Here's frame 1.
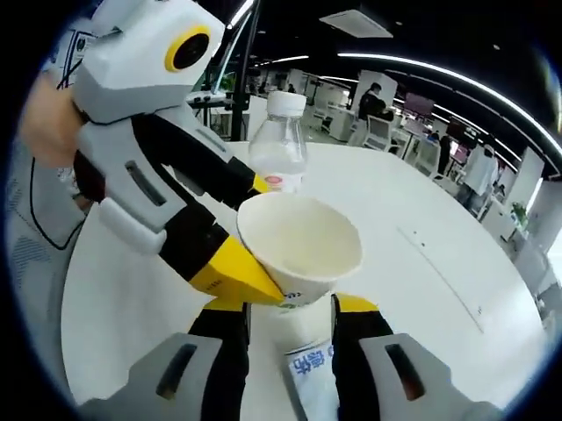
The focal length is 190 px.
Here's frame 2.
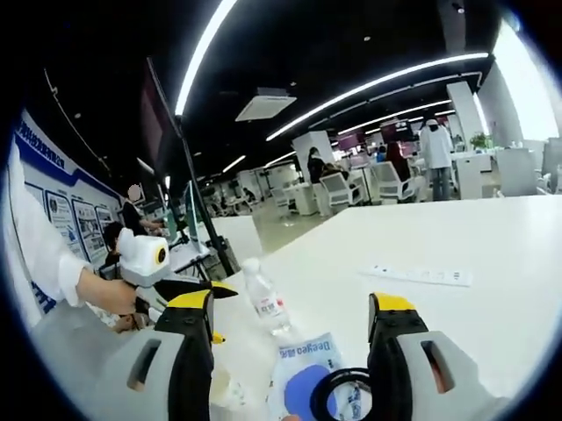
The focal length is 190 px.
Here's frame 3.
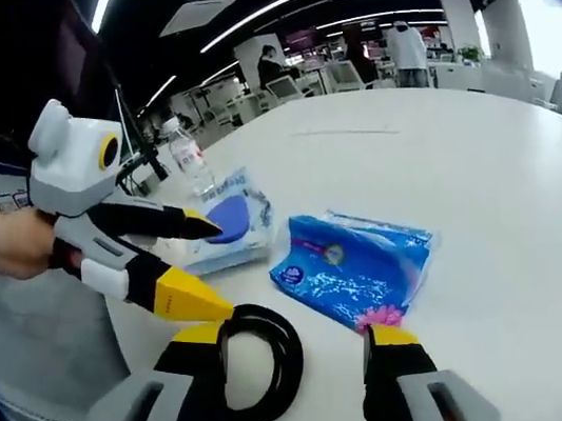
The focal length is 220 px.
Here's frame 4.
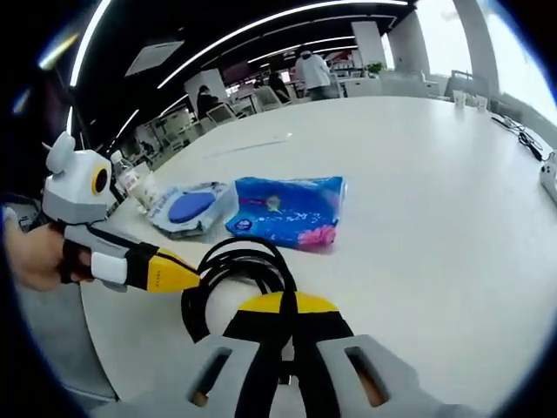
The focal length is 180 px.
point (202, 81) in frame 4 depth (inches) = 175
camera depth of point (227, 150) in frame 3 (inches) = 28
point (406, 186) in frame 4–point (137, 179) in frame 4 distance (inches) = 21
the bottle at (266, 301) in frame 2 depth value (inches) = 12
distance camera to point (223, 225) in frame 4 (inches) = 9
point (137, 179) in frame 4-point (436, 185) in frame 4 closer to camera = point (436, 185) in frame 4
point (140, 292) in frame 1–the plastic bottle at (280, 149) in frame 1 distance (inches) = 8
